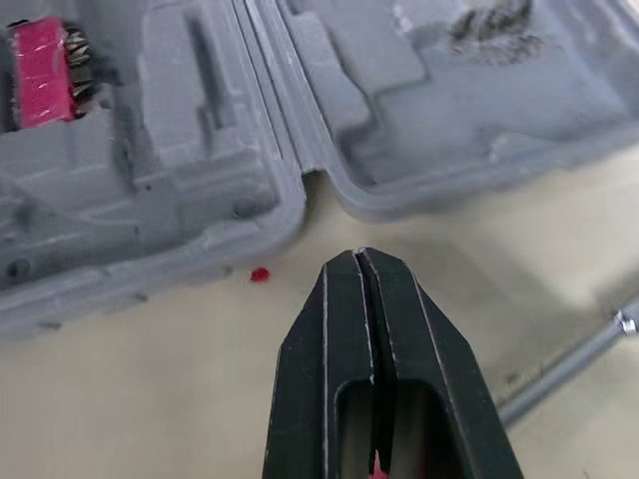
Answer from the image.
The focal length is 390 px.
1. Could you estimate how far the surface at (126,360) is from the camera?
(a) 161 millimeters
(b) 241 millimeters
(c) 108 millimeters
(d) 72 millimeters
(c) 108 millimeters
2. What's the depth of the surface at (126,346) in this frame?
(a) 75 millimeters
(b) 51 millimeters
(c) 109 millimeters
(c) 109 millimeters
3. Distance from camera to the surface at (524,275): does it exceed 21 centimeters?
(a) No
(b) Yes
(a) No
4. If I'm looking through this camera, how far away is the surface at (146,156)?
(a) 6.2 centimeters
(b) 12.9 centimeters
(b) 12.9 centimeters
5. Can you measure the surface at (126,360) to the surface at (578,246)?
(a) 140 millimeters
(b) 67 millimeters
(a) 140 millimeters
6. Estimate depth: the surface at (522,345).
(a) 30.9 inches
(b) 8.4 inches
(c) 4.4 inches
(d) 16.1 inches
(c) 4.4 inches
